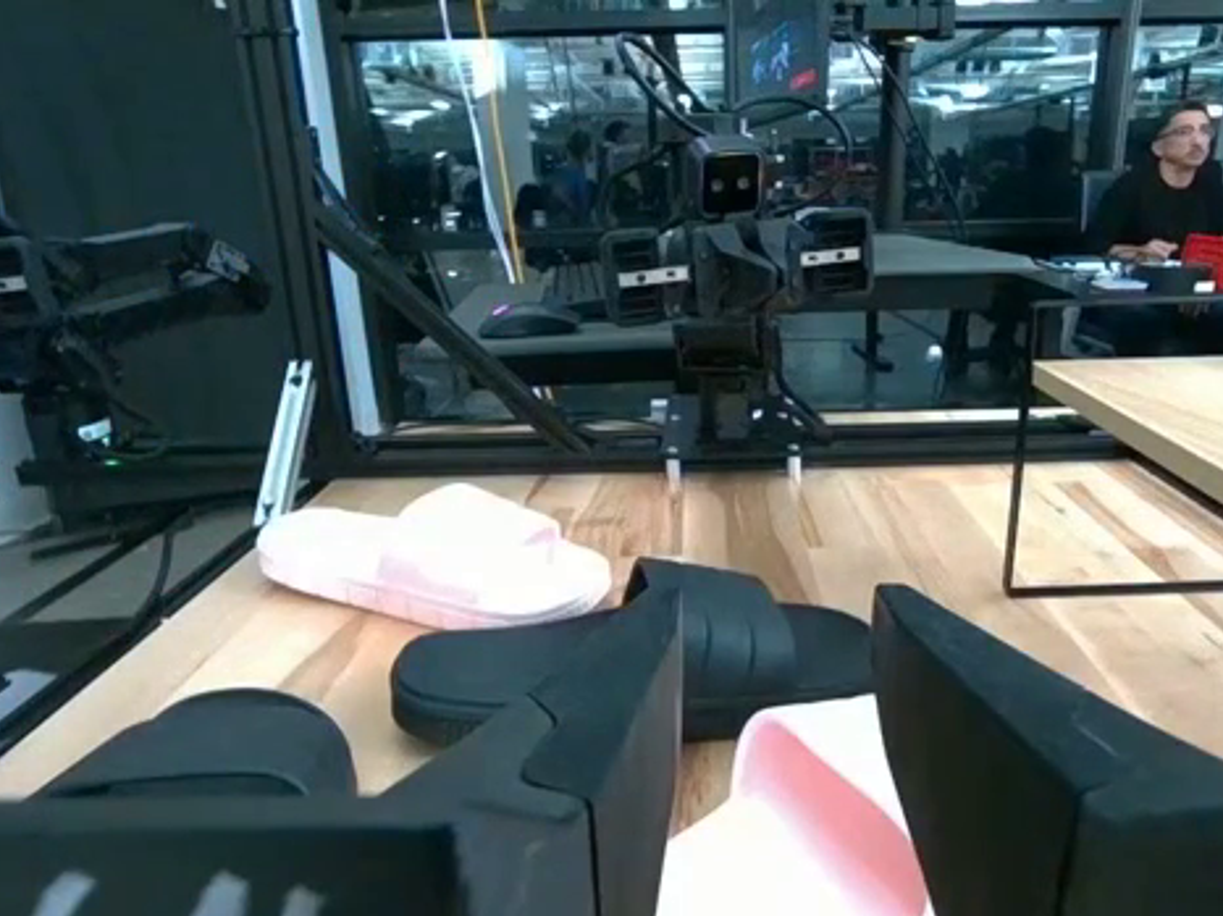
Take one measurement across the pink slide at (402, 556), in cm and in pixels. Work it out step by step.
Physical span: about 23.2 cm
Edge pixels: (261, 556), (602, 556)
Apparent span = 602 - 261 = 341 px
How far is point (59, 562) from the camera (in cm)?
59.9
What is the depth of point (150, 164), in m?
2.286
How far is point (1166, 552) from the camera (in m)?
0.589
